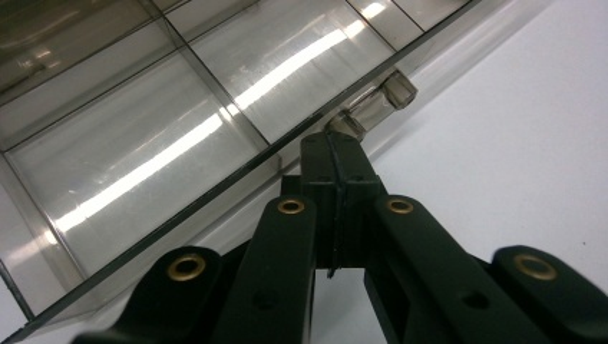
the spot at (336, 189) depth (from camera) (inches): 3.1
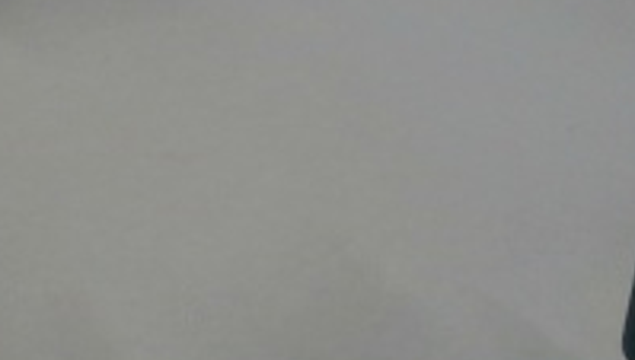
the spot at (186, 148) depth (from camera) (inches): 8.3
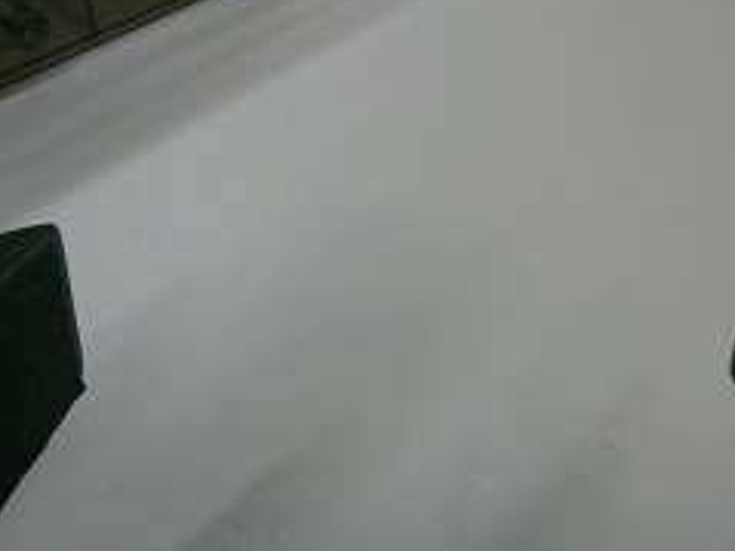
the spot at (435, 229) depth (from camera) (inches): 6.7
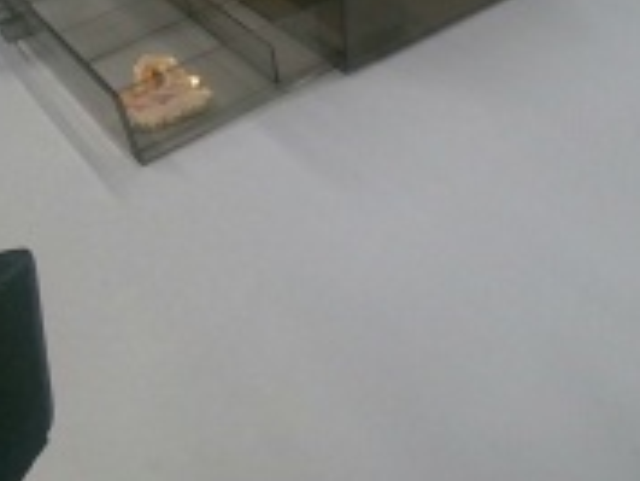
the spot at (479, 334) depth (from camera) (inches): 8.9
